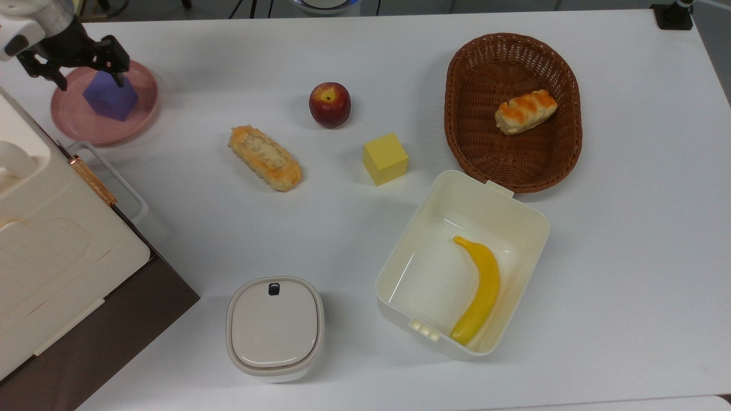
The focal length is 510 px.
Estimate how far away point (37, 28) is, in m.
0.66
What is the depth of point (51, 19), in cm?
66.4
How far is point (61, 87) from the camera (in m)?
0.84
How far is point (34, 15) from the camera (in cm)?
64.5
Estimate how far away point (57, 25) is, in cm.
67.6
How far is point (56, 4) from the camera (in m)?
0.66
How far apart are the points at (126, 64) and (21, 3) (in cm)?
18.9
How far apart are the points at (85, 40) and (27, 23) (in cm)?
10.3
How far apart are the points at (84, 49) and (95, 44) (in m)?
0.02
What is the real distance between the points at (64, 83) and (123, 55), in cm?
12.3
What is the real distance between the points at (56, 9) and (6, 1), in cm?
5.5
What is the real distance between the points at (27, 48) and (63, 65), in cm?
5.0
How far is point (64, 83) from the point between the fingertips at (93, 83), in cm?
4.4
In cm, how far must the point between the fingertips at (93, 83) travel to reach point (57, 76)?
5.4
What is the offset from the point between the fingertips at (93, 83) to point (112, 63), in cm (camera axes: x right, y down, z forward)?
4.9, -2.4, -3.6
